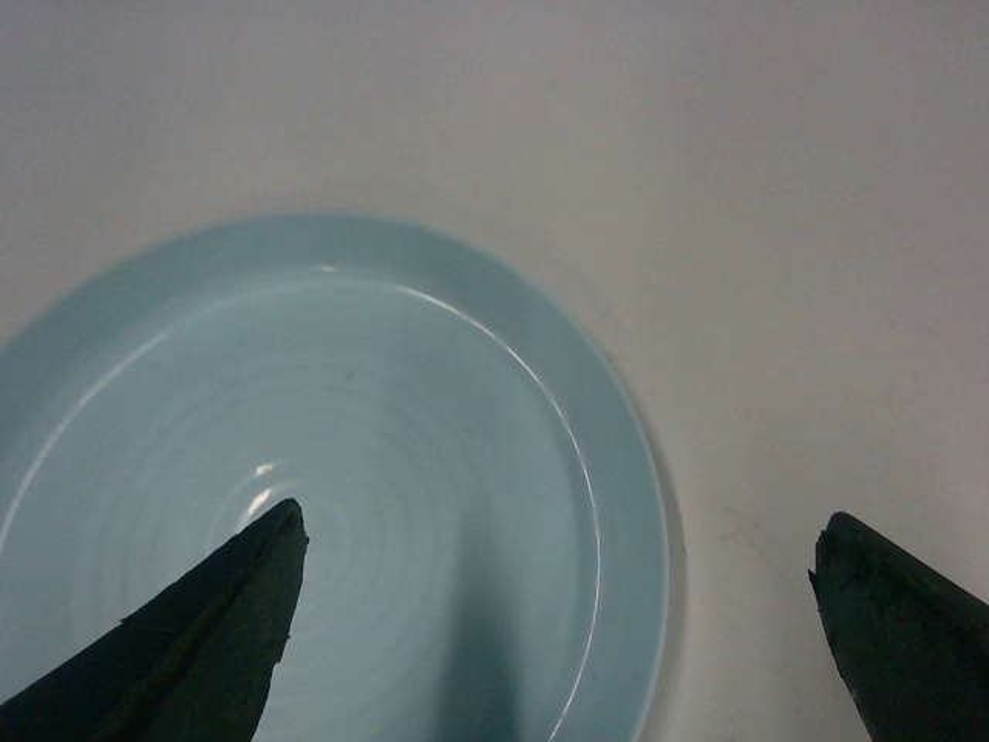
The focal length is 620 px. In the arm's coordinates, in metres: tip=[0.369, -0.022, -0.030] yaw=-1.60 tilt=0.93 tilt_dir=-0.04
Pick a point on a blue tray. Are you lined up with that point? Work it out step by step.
Blue tray: at (356, 479)
Spot straight below the gripper: (536, 568)
Offset right in the image ≈ -0.048 m
Offset up in the image ≈ 0.022 m
Image right, in the arm's axes = (cos(yaw), sin(yaw)) = (cos(-1.60), sin(-1.60)) = (-0.029, -1.000)
Image up, in the arm's axes = (-sin(yaw), cos(yaw)) = (1.000, -0.029)
Move = offset right * image right + offset up * image up = -0.048 * (-0.029, -1.000) + 0.022 * (1.000, -0.029) = (0.023, 0.047) m
Goal = tip + move = (0.369, -0.022) + (0.023, 0.047) = (0.392, 0.025) m
Length of the move = sqrt(0.023^2 + 0.047^2) = 0.052 m
Lined up (within 0.02 m)? 0.052 >= 0.02, so no
